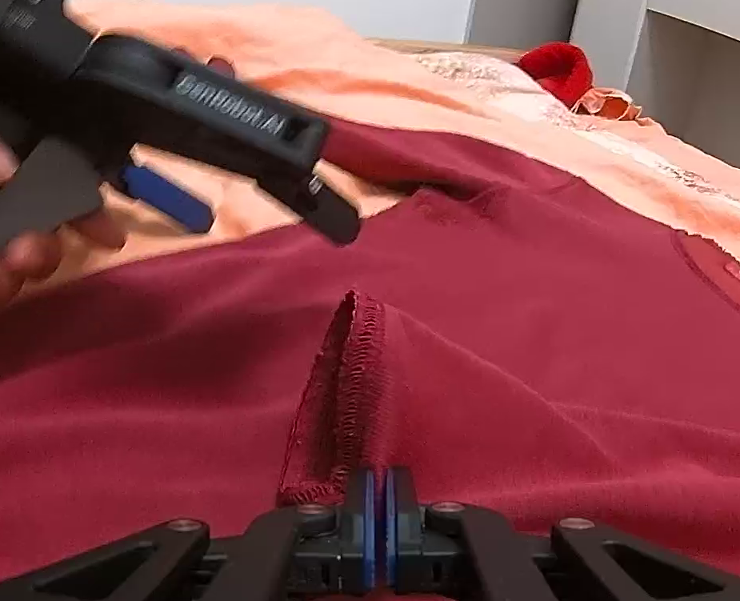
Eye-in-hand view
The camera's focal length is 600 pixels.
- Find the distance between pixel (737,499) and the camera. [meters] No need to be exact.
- around 0.18 m
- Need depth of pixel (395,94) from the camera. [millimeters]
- around 640 mm
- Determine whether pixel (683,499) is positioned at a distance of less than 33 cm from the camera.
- yes
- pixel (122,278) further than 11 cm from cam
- yes
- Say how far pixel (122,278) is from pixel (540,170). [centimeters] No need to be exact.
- around 34 cm
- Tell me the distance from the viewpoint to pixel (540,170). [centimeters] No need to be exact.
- around 46 cm
